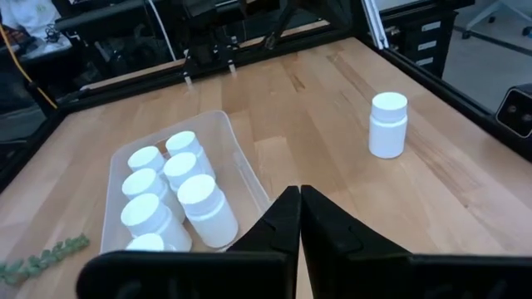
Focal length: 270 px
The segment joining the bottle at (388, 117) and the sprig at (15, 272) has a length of 43.4 cm.
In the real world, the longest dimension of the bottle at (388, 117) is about 7.8 cm.
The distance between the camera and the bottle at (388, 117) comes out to 28.9 cm.
